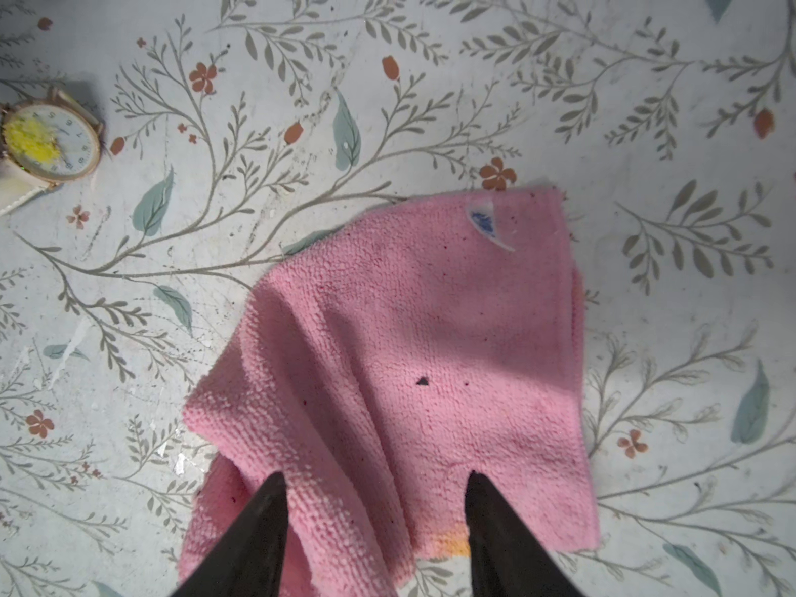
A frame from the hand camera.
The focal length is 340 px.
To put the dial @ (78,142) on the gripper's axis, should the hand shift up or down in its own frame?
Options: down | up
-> up
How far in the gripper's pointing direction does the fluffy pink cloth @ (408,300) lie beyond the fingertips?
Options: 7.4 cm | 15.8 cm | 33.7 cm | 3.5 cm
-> 7.4 cm
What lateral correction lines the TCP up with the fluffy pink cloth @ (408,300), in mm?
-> Right: 11 mm
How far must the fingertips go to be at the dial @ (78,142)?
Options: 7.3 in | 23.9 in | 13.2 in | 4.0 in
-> 7.3 in
